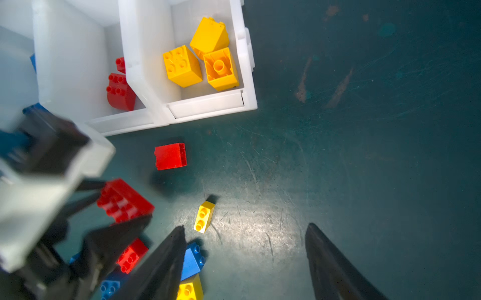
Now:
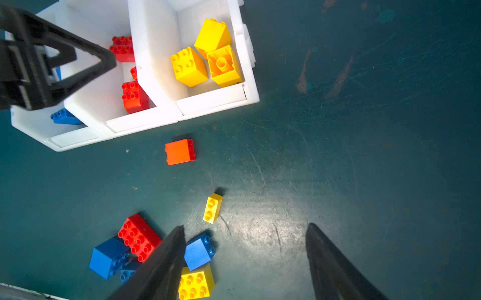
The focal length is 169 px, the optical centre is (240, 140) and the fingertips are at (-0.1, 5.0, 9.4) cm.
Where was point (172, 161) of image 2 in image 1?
[162, 166]
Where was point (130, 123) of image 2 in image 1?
[116, 124]
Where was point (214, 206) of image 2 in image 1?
[206, 215]
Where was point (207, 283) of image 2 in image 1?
[195, 295]
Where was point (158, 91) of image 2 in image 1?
[149, 91]
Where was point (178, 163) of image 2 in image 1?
[168, 168]
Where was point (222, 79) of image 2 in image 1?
[219, 83]
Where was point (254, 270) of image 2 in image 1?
[245, 280]
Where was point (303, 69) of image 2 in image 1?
[303, 78]
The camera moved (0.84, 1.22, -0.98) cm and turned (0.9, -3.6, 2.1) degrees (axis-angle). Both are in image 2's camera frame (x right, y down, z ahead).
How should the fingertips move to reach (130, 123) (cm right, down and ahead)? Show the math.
Same point in image 1: (116, 124)
Lens distortion: small
With the camera's turn undone = (116, 124) rotated by (-0.9, 3.6, -2.1) degrees = (131, 131)
Shift in y = 131 − 123 = 8 px, too small to triangulate
Depth by eye ≈ 24.6 cm
Right of the camera ≈ -16.1 cm
Down from the camera ≈ -2.3 cm
From the fingertips = (right, down, depth) − fingertips = (-16.1, -2.3, 24.6) − (-0.1, 5.0, 9.4) = (-16.0, -7.3, 15.2) cm
Would the fingertips close on that exact spot? no
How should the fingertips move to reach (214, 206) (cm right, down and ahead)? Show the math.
Same point in image 1: (206, 215)
Lens distortion: small
With the camera's turn undone = (206, 215) rotated by (-0.9, 3.6, -2.1) degrees = (220, 218)
Shift in y = 218 − 206 = 12 px
Pixels from centre = 218 − 140 = 78 px
Depth = (focal length × move down − pixels from centre × move ahead) / shift = (169 × 1.22 − 78 × (-0.98)) / 12 = (206.18 − (-76.44)) / 12 = 282.62 / 12 = 23.6 cm
Right of the camera ≈ -3.7 cm
Down from the camera ≈ 8.6 cm
From the fingertips = (right, down, depth) − fingertips = (-3.7, 8.6, 23.6) − (-0.1, 5.0, 9.4) = (-3.6, 3.6, 14.2) cm
Would the fingertips close on that exact spot? no
